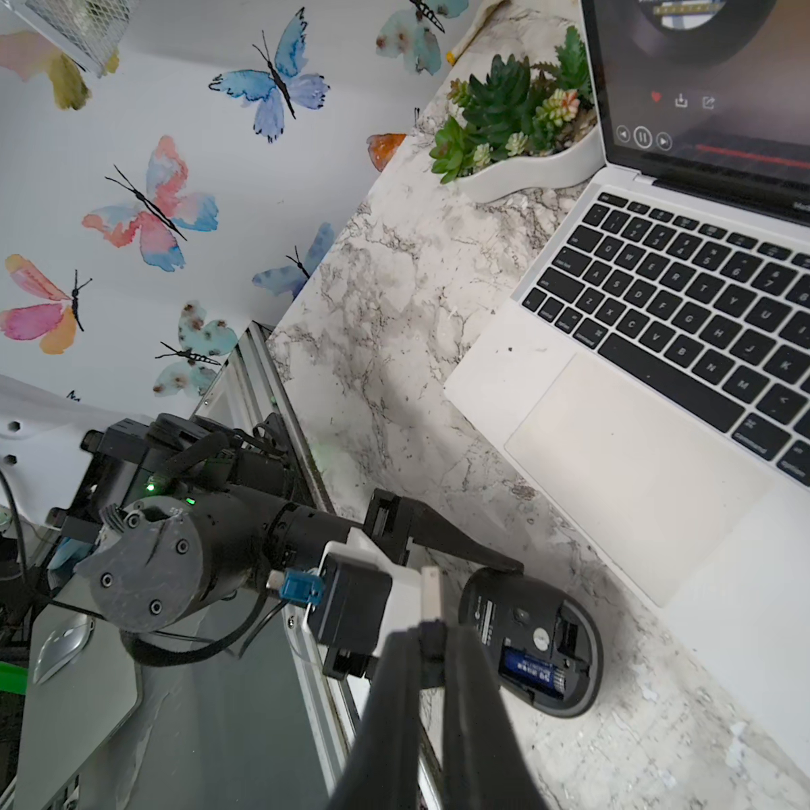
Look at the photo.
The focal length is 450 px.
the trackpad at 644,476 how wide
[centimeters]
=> Roughly 8.6 cm.
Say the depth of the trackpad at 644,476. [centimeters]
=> Around 26.5 cm.
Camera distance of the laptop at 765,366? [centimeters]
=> Estimated at 24.4 cm.
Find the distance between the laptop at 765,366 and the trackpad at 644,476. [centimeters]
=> About 8.3 cm, straight-line.
